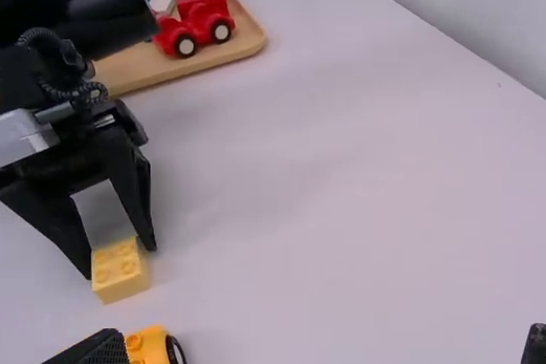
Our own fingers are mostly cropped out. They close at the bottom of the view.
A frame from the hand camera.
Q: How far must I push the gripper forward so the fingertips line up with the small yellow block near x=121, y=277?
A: 15.1 centimetres
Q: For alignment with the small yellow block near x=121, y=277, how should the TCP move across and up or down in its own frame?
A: left 13.5 centimetres; down 9.3 centimetres
